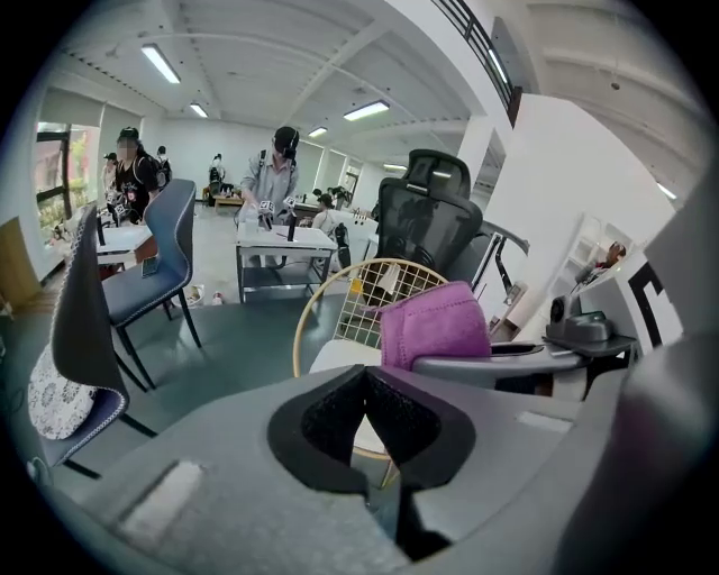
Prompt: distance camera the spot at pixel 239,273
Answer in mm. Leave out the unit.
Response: 965

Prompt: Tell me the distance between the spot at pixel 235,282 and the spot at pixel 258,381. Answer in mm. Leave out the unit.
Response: 1389

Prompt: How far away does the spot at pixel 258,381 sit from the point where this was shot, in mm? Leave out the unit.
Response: 675

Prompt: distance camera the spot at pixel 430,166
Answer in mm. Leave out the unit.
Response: 530

